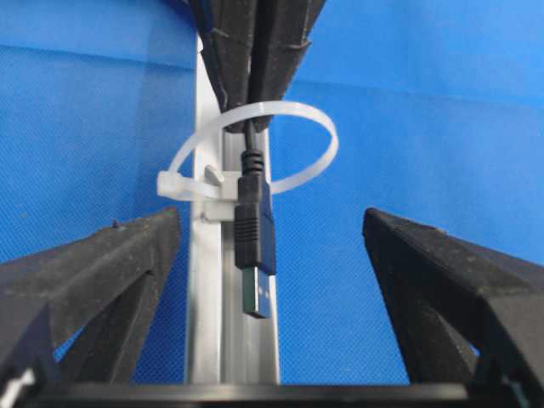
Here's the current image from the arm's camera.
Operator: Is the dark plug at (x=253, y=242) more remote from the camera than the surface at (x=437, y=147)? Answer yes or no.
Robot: no
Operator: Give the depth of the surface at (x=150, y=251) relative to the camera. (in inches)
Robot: ~5.2 inches
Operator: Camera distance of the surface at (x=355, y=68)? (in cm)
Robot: ~28.4 centimetres
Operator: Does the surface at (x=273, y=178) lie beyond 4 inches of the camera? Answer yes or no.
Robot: yes
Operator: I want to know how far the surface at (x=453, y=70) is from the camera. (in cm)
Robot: ~29.6 centimetres
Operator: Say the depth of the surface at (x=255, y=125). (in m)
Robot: ~0.176 metres
